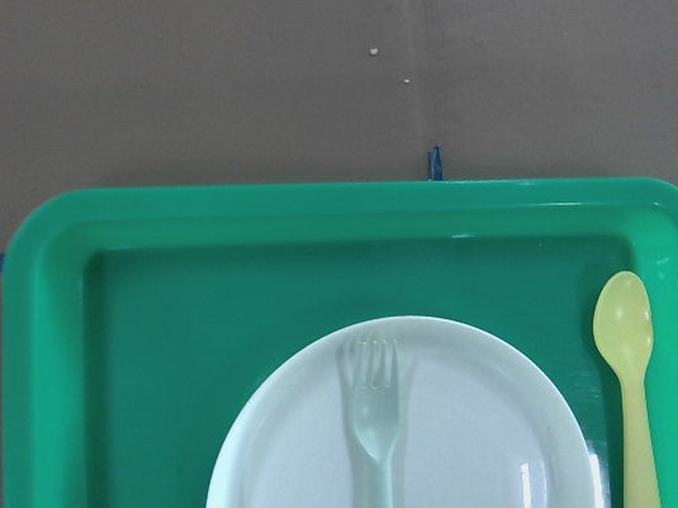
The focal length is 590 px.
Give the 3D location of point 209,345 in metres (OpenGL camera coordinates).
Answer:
(-0.062, -0.044, -0.284)

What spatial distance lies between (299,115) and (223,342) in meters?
0.12

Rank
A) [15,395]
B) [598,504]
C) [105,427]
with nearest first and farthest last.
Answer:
[15,395] < [105,427] < [598,504]

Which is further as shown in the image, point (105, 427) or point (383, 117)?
point (383, 117)

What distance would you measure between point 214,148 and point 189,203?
0.05 m

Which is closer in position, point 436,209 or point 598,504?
point 436,209

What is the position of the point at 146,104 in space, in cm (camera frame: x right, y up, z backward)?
(-9.5, 7.4, -29.2)

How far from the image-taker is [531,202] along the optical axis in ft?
0.90

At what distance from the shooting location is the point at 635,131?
32.4 centimetres

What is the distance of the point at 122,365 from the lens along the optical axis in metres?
0.28

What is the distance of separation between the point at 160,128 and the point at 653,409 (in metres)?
0.28

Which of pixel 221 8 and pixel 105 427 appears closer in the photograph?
pixel 105 427

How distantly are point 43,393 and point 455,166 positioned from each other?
0.22 m

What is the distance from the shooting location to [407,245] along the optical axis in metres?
0.30

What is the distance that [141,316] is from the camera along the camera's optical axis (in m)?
0.28

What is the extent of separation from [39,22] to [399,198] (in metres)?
0.20

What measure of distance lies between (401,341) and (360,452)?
57 mm

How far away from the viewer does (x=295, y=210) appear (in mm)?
262

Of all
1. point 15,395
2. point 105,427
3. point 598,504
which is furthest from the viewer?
point 598,504

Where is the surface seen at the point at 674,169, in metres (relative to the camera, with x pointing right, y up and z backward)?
(0.186, 0.047, -0.325)

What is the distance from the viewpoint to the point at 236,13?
0.989ft

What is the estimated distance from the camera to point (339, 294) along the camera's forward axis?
0.964ft

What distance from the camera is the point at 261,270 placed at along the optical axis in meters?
0.29
